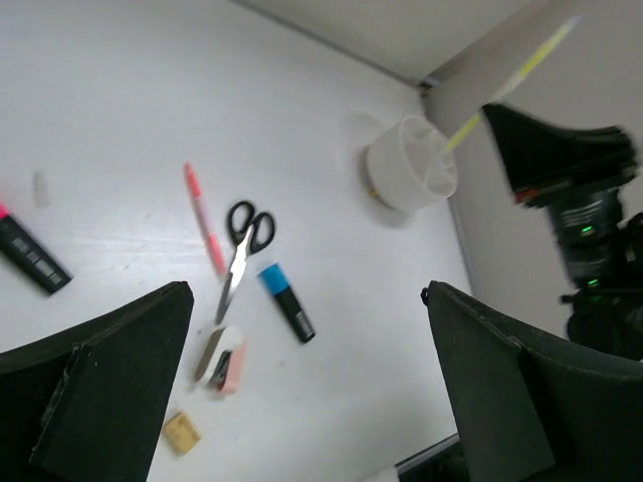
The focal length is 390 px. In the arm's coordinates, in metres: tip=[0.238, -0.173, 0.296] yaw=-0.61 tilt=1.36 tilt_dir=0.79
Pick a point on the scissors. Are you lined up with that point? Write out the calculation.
Scissors: at (244, 236)
Where the gripper would land if lowered straight down: (122, 364)
Offset right in the image ≈ 0.108 m
Offset up in the image ≈ 0.157 m
Image right, in the arm's axes = (cos(yaw), sin(yaw)) = (cos(-0.61), sin(-0.61)) = (0.820, -0.573)
Image up, in the arm's axes = (-sin(yaw), cos(yaw)) = (0.573, 0.820)
Move = offset right · image right + offset up · image up = 0.108 · (0.820, -0.573) + 0.157 · (0.573, 0.820) = (0.179, 0.067) m
New position = tip + move = (0.238, -0.173) + (0.179, 0.067) = (0.417, -0.106) m
Distance to move = √(0.179² + 0.067²) = 0.191 m
Lined up (within 0.02 m)? 0.191 ≥ 0.02, so no
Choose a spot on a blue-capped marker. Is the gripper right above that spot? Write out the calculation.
Blue-capped marker: at (273, 276)
Where the gripper would land if lowered straight down: (122, 364)
Offset right in the image ≈ 0.148 m
Offset up in the image ≈ 0.113 m
Image right, in the arm's axes = (cos(yaw), sin(yaw)) = (cos(-0.61), sin(-0.61)) = (0.820, -0.573)
Image up, in the arm's axes = (-sin(yaw), cos(yaw)) = (0.573, 0.820)
Move = offset right · image right + offset up · image up = 0.148 · (0.820, -0.573) + 0.113 · (0.573, 0.820) = (0.186, 0.008) m
New position = tip + move = (0.238, -0.173) + (0.186, 0.008) = (0.424, -0.165) m
Distance to move = √(0.186² + 0.008²) = 0.186 m
Lined up (within 0.02 m)? 0.186 ≥ 0.02, so no
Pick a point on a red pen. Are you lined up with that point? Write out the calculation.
Red pen: at (195, 190)
Where the gripper would land if lowered straight down: (122, 364)
Offset right in the image ≈ 0.042 m
Offset up in the image ≈ 0.199 m
Image right, in the arm's axes = (cos(yaw), sin(yaw)) = (cos(-0.61), sin(-0.61)) = (0.820, -0.573)
Image up, in the arm's axes = (-sin(yaw), cos(yaw)) = (0.573, 0.820)
Move = offset right · image right + offset up · image up = 0.042 · (0.820, -0.573) + 0.199 · (0.573, 0.820) = (0.148, 0.139) m
New position = tip + move = (0.238, -0.173) + (0.148, 0.139) = (0.386, -0.034) m
Distance to move = √(0.148² + 0.139²) = 0.203 m
Lined up (within 0.02 m)? 0.203 ≥ 0.02, so no
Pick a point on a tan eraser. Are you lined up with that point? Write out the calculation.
Tan eraser: at (179, 431)
Where the gripper would land if lowered straight down: (122, 364)
Offset right in the image ≈ 0.058 m
Offset up in the image ≈ -0.056 m
Image right, in the arm's axes = (cos(yaw), sin(yaw)) = (cos(-0.61), sin(-0.61)) = (0.820, -0.573)
Image up, in the arm's axes = (-sin(yaw), cos(yaw)) = (0.573, 0.820)
Move = offset right · image right + offset up · image up = 0.058 · (0.820, -0.573) + (-0.056) · (0.573, 0.820) = (0.015, -0.079) m
New position = tip + move = (0.238, -0.173) + (0.015, -0.079) = (0.253, -0.252) m
Distance to move = √(0.015² + (-0.079)²) = 0.080 m
Lined up (within 0.02 m)? 0.080 ≥ 0.02, so no
